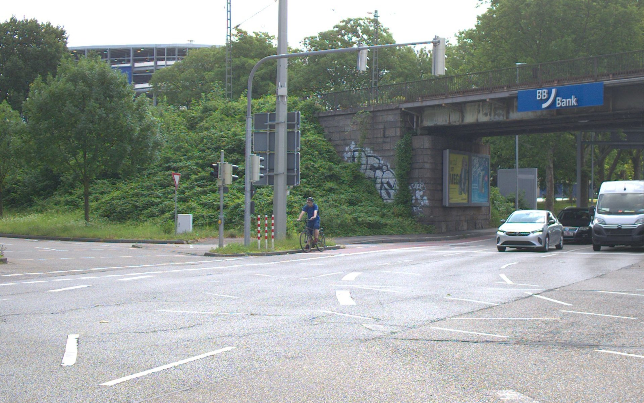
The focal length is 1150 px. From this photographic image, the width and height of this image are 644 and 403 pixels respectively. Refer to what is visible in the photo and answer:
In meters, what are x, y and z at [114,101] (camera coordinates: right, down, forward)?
(-10.18, -4.73, 56.94)

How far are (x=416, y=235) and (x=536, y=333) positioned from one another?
131ft

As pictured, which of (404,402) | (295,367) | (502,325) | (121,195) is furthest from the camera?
(121,195)

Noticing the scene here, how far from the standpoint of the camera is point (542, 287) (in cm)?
2741

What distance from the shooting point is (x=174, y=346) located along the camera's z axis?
14925 millimetres

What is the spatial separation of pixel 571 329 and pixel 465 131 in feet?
129

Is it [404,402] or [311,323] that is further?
[311,323]

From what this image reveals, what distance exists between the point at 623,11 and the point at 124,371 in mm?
72046

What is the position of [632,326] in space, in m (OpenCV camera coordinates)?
(4.61, 1.89, 16.98)

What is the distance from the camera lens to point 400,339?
50.7 feet

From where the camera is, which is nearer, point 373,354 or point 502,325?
point 373,354

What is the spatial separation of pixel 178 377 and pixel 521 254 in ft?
96.1

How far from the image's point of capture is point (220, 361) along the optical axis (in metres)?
13.1

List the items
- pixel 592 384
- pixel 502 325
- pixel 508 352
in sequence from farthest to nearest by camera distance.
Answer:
pixel 502 325, pixel 508 352, pixel 592 384

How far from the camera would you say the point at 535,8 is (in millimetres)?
79677

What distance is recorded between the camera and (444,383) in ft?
35.7

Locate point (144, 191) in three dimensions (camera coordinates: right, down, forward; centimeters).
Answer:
(-894, -31, 5863)

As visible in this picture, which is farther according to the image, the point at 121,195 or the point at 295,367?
the point at 121,195

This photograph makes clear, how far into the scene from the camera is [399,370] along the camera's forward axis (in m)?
11.9

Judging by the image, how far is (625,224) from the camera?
133ft

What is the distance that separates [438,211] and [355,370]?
4502cm

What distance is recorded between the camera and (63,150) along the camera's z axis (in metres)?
58.6

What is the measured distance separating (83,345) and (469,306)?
339 inches
